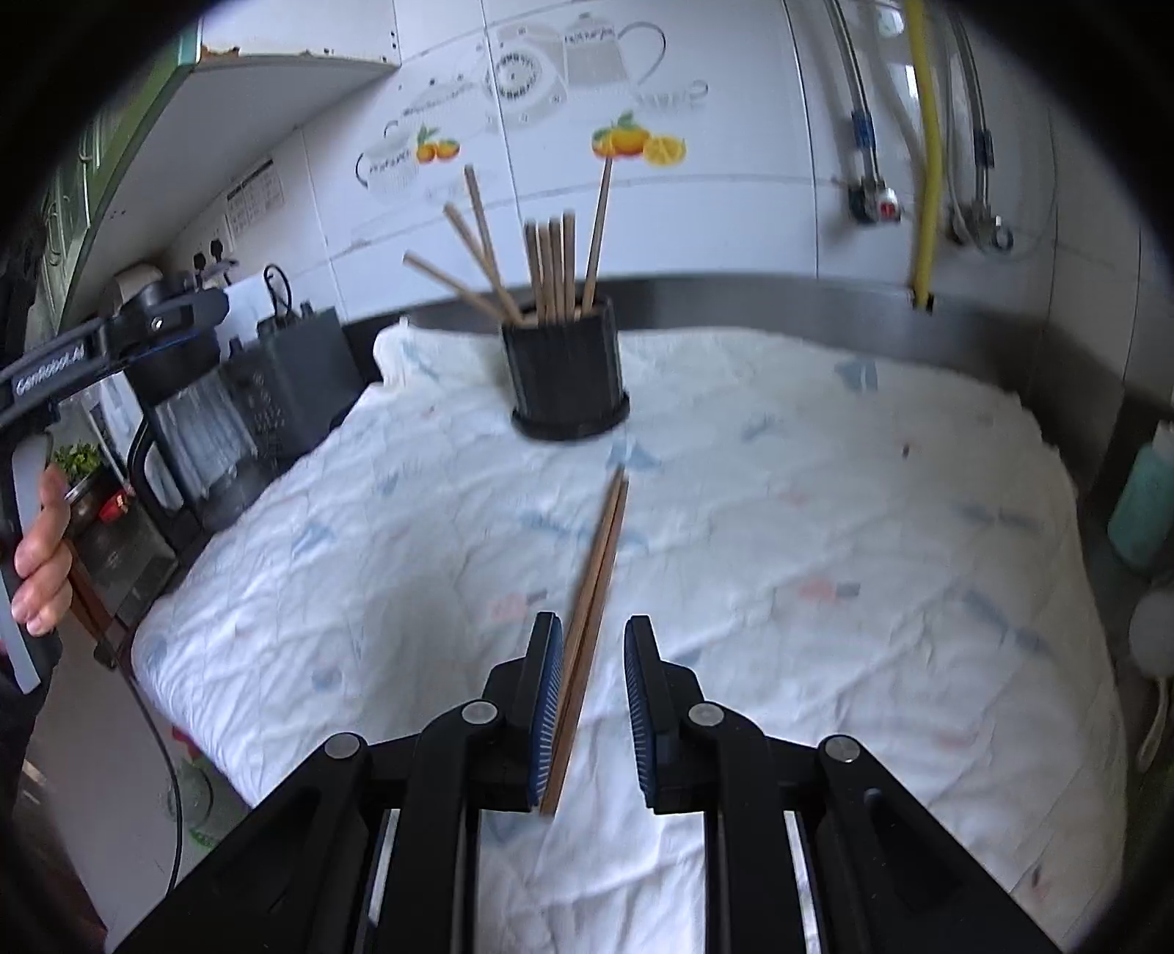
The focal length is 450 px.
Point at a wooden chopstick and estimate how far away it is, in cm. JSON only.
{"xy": [569, 216], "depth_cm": 23.1}
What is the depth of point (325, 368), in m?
0.496
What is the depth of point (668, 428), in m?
0.392
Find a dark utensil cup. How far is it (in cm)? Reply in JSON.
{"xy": [564, 365], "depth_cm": 35.8}
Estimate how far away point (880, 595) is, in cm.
21.4
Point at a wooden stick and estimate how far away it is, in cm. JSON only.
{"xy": [593, 269], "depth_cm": 30.8}
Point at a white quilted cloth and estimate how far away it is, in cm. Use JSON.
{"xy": [853, 541], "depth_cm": 25.2}
